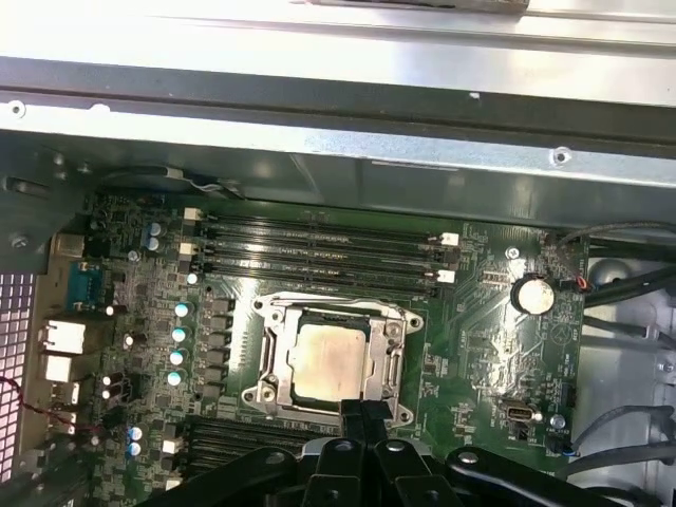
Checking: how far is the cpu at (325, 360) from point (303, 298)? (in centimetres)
3.9 cm
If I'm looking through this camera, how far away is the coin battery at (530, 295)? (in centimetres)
24.1 cm
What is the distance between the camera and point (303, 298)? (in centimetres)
25.4 cm
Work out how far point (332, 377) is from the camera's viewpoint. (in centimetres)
24.5 cm
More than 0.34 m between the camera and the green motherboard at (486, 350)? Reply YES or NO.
NO
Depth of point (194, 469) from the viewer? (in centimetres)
25.3 cm
